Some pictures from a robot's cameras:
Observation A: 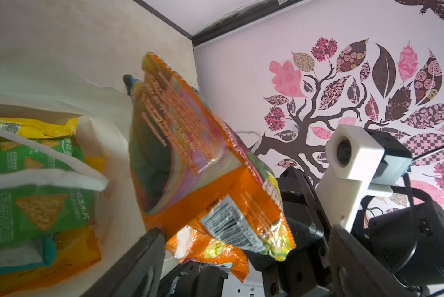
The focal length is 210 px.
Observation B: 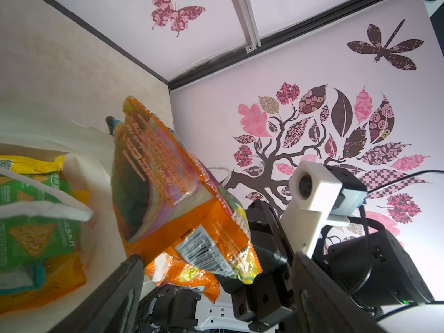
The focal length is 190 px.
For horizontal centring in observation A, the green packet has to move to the right.
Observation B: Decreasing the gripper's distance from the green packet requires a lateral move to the left.
